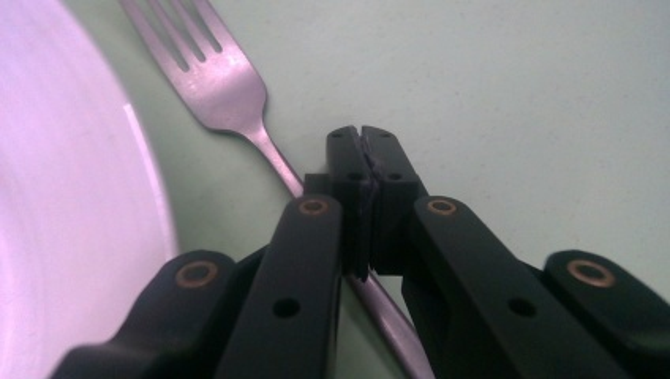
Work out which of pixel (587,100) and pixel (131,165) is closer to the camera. Pixel (131,165).
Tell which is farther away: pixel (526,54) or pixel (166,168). Pixel (526,54).
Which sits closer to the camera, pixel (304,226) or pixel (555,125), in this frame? Pixel (304,226).
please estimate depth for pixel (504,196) About 0.120 m.
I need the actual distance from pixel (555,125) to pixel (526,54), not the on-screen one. About 0.028 m.
